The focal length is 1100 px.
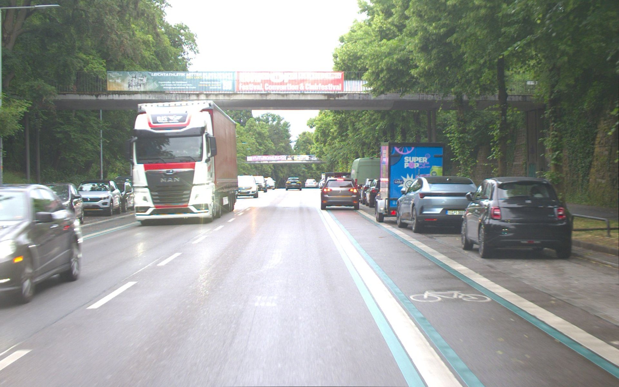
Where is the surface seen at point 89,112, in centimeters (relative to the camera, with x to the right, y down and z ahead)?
(-1196, -418, 6053)

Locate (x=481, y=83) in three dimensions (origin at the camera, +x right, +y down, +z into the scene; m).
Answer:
(6.93, -4.20, 43.92)

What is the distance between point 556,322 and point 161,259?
9.78 m

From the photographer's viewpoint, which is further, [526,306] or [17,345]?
[526,306]

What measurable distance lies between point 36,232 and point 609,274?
9.20m

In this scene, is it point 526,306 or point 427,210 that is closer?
point 526,306

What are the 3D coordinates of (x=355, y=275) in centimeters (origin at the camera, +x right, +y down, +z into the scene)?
(74, 132, 1703)

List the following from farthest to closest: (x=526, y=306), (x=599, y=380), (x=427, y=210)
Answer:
(x=427, y=210), (x=526, y=306), (x=599, y=380)

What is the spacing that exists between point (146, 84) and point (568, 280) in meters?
37.3

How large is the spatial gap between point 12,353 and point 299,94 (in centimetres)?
4237

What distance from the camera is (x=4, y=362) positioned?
29.4ft

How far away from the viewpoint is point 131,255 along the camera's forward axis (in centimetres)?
2104

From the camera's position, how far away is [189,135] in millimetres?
36304

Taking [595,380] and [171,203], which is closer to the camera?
[595,380]

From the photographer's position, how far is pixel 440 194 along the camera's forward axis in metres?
29.2

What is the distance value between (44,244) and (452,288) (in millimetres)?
5555

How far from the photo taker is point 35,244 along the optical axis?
13.8m

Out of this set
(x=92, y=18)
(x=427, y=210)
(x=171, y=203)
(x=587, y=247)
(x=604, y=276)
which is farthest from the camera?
(x=92, y=18)

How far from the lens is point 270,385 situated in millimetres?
8111

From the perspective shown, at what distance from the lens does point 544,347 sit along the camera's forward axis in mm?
10058

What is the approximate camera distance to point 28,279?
527 inches

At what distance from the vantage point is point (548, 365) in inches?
357

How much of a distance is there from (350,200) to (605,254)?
28.6 metres
